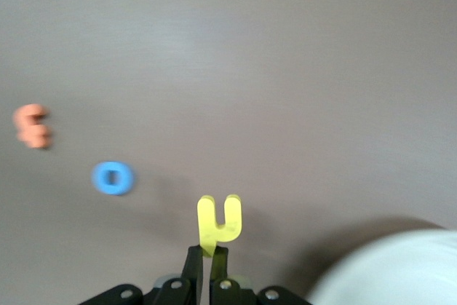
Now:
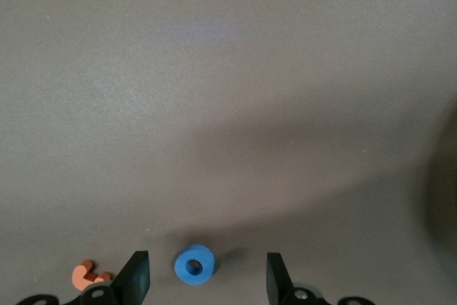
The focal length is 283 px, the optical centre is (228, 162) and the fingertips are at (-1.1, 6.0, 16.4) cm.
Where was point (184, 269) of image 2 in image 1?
[100, 174]
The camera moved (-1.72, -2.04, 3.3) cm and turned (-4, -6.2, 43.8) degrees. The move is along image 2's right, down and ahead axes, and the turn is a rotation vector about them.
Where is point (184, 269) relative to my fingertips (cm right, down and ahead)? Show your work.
In image 1: (100, 174)
Lens distortion: small
Corrected for the turn = (100, 174) rotated by (4, 6.2, -43.8) degrees = (168, 226)
Shift in y = 226 - 269 = -43 px
Pixels from centre = 226 - 162 = 64 px
Depth = (focal length × move down - pixels from centre × move ahead) / shift = (283 × (-2.04) - 64 × 3.3) / (-43) = (-577.32 - 211.2) / (-43) = -788.52 / (-43) = 18.3 cm
Right of the camera = (x - centre x) × depth / focal length = (184 - 228) × 18.3 / 283 = -2.8 cm
Down from the camera = (y - centre y) × depth / focal length = (269 - 162) × 18.3 / 283 = 6.9 cm
Offset = (right, down, depth) - fingertips = (-2.8, 6.9, 18.3) - (-1.1, 6.0, 16.4) = (-1.7, 0.9, 1.9) cm
Is that point where the fingertips would close? no
